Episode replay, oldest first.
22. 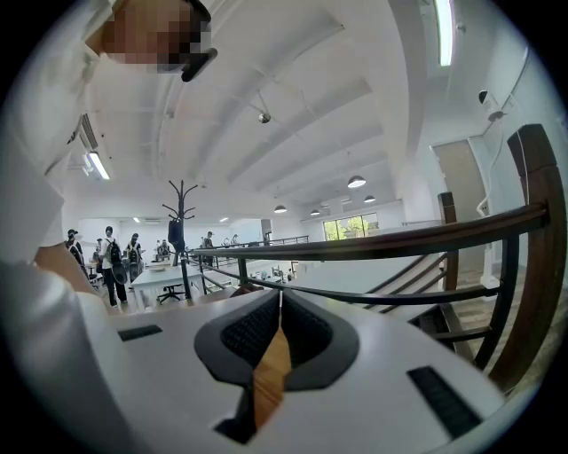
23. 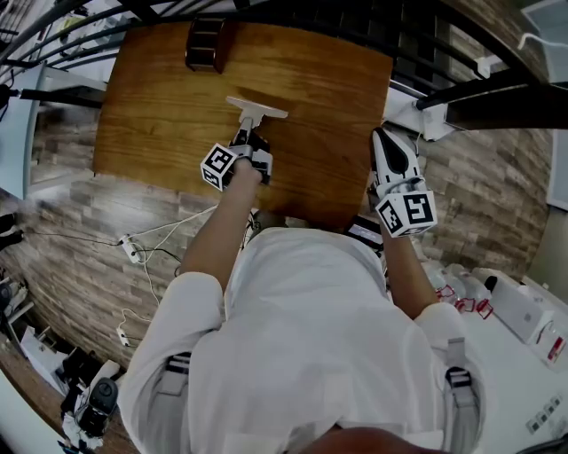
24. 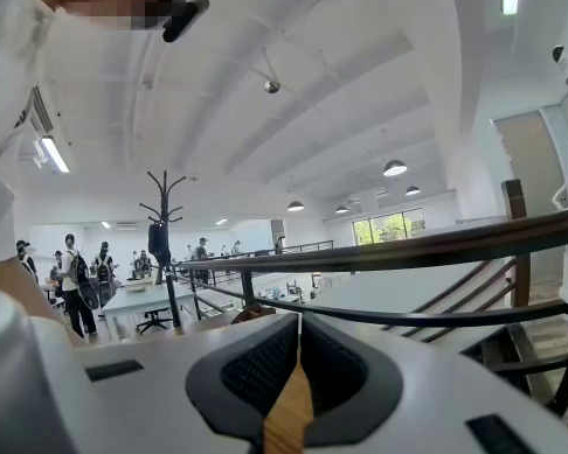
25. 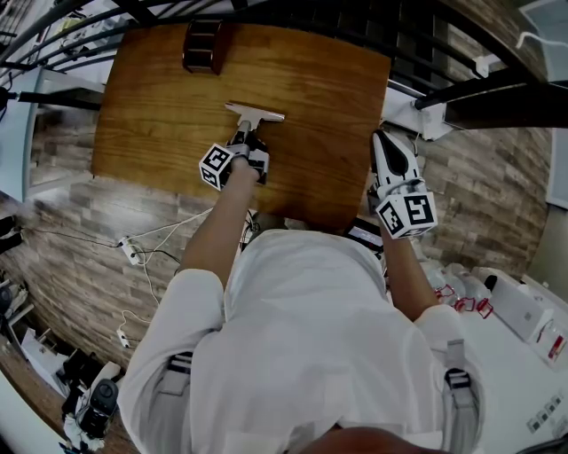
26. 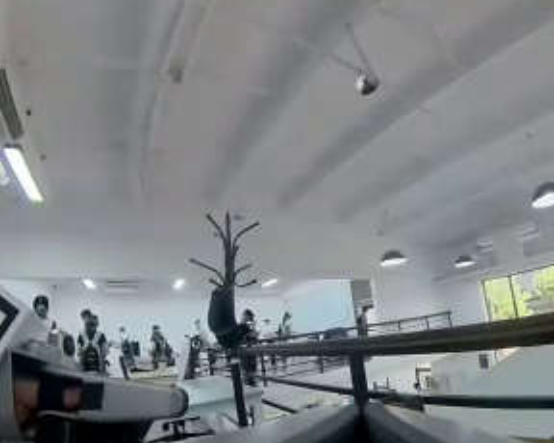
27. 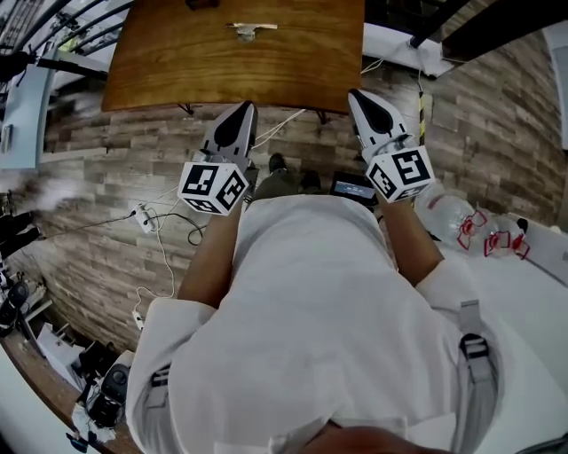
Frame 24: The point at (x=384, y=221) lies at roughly five hundred forty-one centimetres from the camera.
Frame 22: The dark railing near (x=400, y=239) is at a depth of thirty-three centimetres.
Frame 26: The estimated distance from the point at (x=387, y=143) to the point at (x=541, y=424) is four hundred seven centimetres.
